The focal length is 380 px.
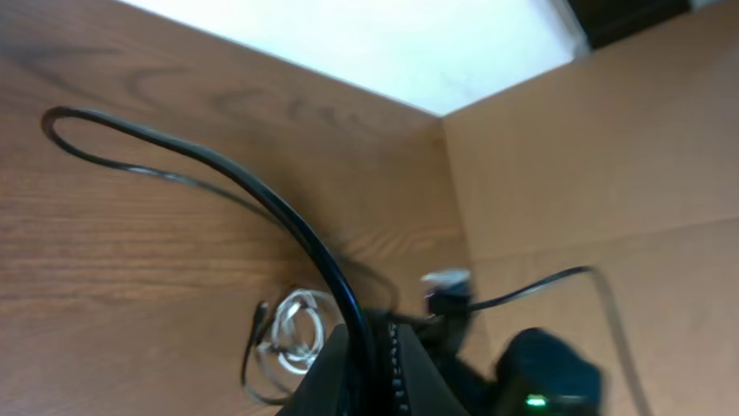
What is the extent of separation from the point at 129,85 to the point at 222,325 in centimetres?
30.1

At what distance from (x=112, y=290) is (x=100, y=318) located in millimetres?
28

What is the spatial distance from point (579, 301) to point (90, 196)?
93.0 centimetres

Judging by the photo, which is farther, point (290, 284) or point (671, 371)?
point (671, 371)

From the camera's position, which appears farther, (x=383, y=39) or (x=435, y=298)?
(x=383, y=39)

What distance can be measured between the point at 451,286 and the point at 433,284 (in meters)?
0.016

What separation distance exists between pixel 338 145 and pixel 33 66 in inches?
16.92

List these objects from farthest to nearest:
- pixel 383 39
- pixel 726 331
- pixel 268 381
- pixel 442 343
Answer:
pixel 726 331 > pixel 383 39 > pixel 268 381 > pixel 442 343

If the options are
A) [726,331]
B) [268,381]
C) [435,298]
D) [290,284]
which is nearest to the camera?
[435,298]

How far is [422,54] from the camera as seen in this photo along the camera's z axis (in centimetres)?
72.1

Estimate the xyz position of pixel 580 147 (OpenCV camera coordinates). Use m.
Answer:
(0.476, -0.137, 0.855)

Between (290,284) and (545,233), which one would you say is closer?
(290,284)

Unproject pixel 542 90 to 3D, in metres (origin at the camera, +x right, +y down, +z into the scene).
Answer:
(0.410, -0.279, 0.900)

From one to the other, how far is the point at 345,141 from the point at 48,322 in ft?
1.668

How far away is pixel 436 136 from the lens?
103.3 centimetres

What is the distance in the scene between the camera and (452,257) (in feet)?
3.116

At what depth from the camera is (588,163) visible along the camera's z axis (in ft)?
2.776

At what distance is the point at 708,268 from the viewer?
728 mm

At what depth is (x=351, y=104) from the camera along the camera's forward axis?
2.522 ft

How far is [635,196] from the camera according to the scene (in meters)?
0.793

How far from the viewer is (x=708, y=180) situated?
2.367ft

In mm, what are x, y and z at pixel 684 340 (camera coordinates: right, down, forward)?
(634, 268, 754)

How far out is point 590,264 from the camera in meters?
0.851
